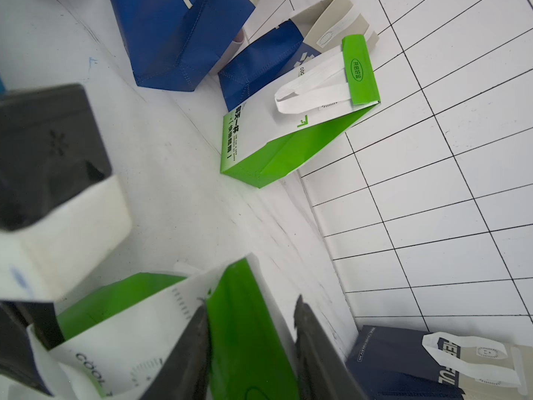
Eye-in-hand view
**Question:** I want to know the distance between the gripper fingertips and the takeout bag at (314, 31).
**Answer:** 41.5 cm

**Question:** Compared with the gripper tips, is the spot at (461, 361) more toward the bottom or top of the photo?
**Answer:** bottom

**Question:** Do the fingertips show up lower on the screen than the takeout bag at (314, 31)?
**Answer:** yes

